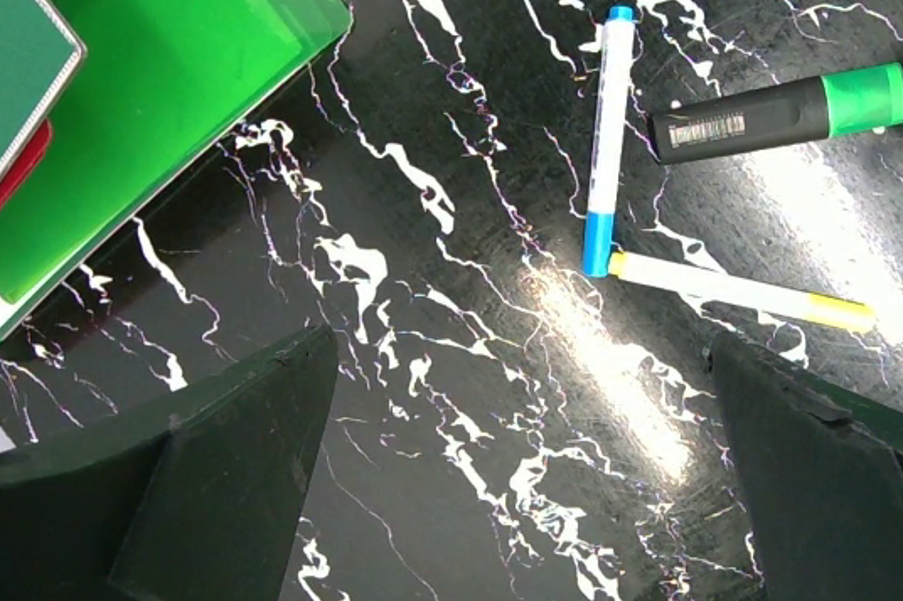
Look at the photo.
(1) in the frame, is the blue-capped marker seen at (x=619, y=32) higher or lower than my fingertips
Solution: higher
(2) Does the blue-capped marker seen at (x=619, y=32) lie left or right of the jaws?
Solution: right
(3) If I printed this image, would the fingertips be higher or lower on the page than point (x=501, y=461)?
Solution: higher
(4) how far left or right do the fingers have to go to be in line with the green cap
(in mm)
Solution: right by 142 mm
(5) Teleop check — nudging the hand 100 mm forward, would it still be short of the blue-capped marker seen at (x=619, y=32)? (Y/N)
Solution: Y
